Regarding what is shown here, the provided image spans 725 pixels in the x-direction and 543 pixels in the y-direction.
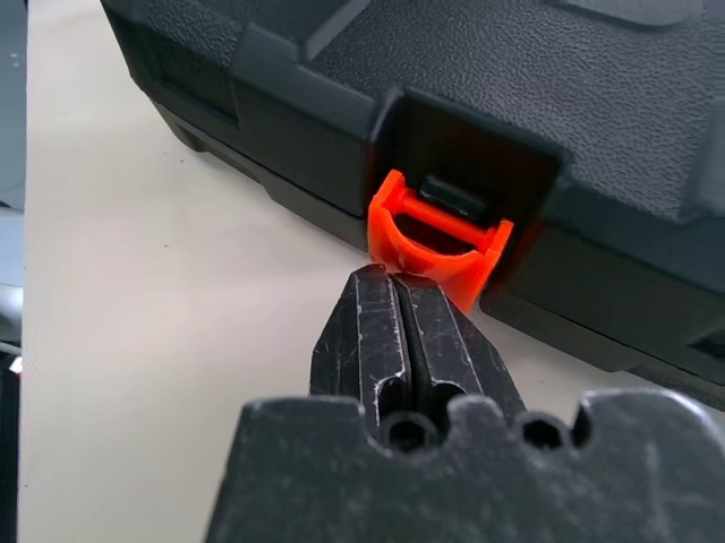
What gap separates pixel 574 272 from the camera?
8.8 centimetres

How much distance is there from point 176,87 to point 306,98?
5.0 cm

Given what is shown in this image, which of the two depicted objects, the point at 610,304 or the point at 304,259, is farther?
the point at 304,259

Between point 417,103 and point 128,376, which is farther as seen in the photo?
point 128,376

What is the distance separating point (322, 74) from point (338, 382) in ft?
0.209

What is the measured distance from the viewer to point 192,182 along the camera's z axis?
0.159 m

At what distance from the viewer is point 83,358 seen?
130 millimetres

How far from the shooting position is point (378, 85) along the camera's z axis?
0.296 ft

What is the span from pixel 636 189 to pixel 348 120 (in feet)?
0.179

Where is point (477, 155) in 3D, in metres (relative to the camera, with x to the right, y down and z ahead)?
(0.024, -0.023, 0.089)

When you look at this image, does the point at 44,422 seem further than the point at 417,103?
Yes

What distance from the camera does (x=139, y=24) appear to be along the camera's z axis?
0.351ft

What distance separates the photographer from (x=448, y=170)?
0.313 ft

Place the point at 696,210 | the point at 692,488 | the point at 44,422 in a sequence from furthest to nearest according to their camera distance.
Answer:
the point at 44,422 → the point at 696,210 → the point at 692,488

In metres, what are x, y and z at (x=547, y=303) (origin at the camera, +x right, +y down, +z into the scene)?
(0.043, 0.008, 0.101)

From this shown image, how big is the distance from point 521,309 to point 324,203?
5.7 cm

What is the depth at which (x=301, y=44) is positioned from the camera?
9.3cm

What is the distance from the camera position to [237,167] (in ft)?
0.519

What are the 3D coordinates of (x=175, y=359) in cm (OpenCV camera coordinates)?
(-5.4, 2.7, 13.0)

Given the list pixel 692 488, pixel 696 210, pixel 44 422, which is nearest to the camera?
pixel 692 488

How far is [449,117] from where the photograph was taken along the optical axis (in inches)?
3.42

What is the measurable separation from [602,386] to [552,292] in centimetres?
3.7

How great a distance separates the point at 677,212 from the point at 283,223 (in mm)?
109
